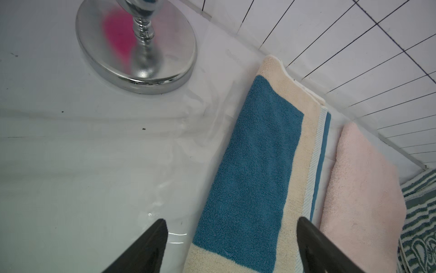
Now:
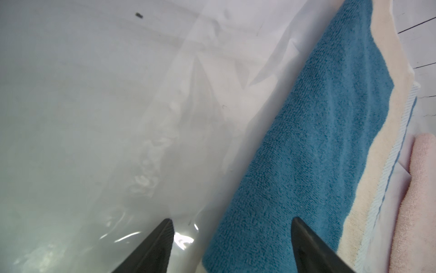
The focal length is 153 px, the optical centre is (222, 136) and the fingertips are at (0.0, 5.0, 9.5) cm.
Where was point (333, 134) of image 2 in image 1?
[259, 157]
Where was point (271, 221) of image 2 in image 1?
[226, 213]
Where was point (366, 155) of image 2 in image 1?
[291, 163]
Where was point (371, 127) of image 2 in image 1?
[290, 145]
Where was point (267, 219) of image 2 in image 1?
[223, 212]
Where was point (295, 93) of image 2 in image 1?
[230, 141]
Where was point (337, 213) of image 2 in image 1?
[274, 203]
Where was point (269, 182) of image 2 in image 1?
[220, 192]
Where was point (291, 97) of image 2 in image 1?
[228, 144]
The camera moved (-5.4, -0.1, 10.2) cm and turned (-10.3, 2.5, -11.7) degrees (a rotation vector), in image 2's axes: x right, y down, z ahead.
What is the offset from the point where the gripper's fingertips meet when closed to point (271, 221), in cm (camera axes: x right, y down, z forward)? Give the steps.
In image 1: (226, 213)
Lens distortion: small
Corrected for the turn = (226, 213) rotated by (10.3, -2.5, 11.7) degrees = (207, 180)
Disparity in x = 207 - 271 = -64 px
Pixels from centre = 207 - 222 = -15 px
Depth = (focal length * move right - pixels from centre * move ahead) / disparity = (153 * (-5.4) - (-15) * 10.2) / (-64) = (-826.2 - (-153)) / (-64) = -673.2 / (-64) = 10.5 cm
Right of the camera ~ 3.3 cm
Down from the camera ~ 5.5 cm
From the fingertips = (right, down, depth) - fingertips = (3.3, 5.5, 10.5) - (0.0, 5.0, 9.5) = (3.3, 0.5, 1.0) cm
Would closing now pinch that exact spot? maybe
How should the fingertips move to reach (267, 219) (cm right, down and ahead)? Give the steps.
In image 1: (223, 212)
Lens distortion: small
Corrected for the turn = (223, 212) rotated by (10.3, -2.5, 11.7) degrees = (205, 179)
Disparity in x = 205 - 267 = -62 px
Pixels from centre = 205 - 222 = -17 px
Depth = (focal length * move right - pixels from centre * move ahead) / disparity = (153 * (-5.4) - (-17) * 10.2) / (-62) = (-826.2 - (-173.4)) / (-62) = -652.8 / (-62) = 10.5 cm
Right of the camera ~ 3.0 cm
Down from the camera ~ 5.4 cm
From the fingertips = (right, down, depth) - fingertips = (3.0, 5.4, 10.5) - (0.0, 5.0, 9.5) = (3.0, 0.4, 1.0) cm
Would closing now pinch that exact spot? maybe
